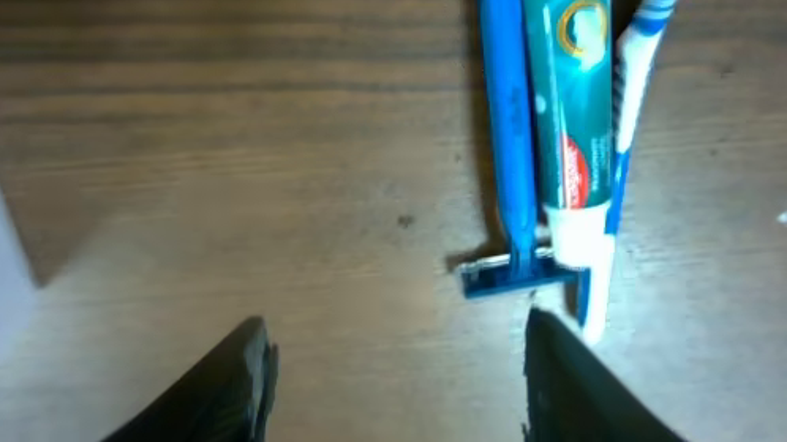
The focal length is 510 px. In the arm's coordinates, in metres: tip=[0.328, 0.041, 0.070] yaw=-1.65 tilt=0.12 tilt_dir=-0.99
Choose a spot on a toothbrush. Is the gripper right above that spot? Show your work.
Toothbrush: pixel (637, 62)
Going straight down, the gripper lands at: (355, 176)
Gap right in the image ~ 0.083 m
Gap up in the image ~ 0.040 m
Image right, in the arm's axes = (cos(yaw), sin(yaw)) = (cos(-1.65), sin(-1.65)) = (-0.079, -0.997)
Image up, in the arm's axes = (-sin(yaw), cos(yaw)) = (0.997, -0.079)
Move = gap right * image right + gap up * image up = 0.083 * (-0.079, -0.997) + 0.040 * (0.997, -0.079) = (0.033, -0.086) m
Target = tip + move = (0.328, 0.041) + (0.033, -0.086) = (0.361, -0.045) m
Length of the move = sqrt(0.033**2 + (-0.086)**2) = 0.092 m
Lined up (within 0.02 m)? 0.092 >= 0.02, so no
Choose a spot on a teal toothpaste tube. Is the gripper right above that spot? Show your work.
Teal toothpaste tube: pixel (571, 32)
Going straight down, the gripper lands at: (355, 176)
Gap right in the image ~ 0.058 m
Gap up in the image ~ 0.049 m
Image right, in the arm's axes = (cos(yaw), sin(yaw)) = (cos(-1.65), sin(-1.65)) = (-0.079, -0.997)
Image up, in the arm's axes = (-sin(yaw), cos(yaw)) = (0.997, -0.079)
Move = gap right * image right + gap up * image up = 0.058 * (-0.079, -0.997) + 0.049 * (0.997, -0.079) = (0.044, -0.062) m
Target = tip + move = (0.328, 0.041) + (0.044, -0.062) = (0.372, -0.021) m
Length of the move = sqrt(0.044**2 + (-0.062)**2) = 0.076 m
Lined up (within 0.02 m)? 0.076 >= 0.02, so no
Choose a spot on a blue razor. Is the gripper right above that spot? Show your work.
Blue razor: pixel (503, 144)
Going straight down, the gripper lands at: (355, 176)
Gap right in the image ~ 0.045 m
Gap up in the image ~ 0.015 m
Image right, in the arm's axes = (cos(yaw), sin(yaw)) = (cos(-1.65), sin(-1.65)) = (-0.079, -0.997)
Image up, in the arm's axes = (-sin(yaw), cos(yaw)) = (0.997, -0.079)
Move = gap right * image right + gap up * image up = 0.045 * (-0.079, -0.997) + 0.015 * (0.997, -0.079) = (0.011, -0.046) m
Target = tip + move = (0.328, 0.041) + (0.011, -0.046) = (0.339, -0.005) m
Length of the move = sqrt(0.011**2 + (-0.046)**2) = 0.047 m
Lined up (within 0.02 m)? 0.047 >= 0.02, so no
